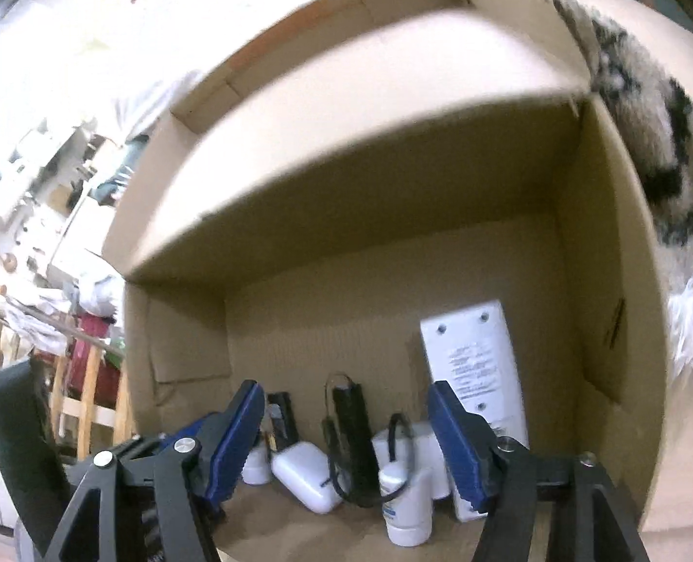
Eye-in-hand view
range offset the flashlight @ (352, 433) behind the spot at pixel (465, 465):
101 mm.
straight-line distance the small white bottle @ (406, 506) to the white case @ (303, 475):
77 mm.
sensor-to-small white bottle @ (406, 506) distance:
109 mm.
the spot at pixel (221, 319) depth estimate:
253 mm.
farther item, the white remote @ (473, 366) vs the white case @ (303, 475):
The white case.
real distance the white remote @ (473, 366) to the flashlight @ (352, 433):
85 mm.
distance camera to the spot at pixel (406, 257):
181 mm.
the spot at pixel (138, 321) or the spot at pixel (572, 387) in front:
The spot at pixel (572, 387).
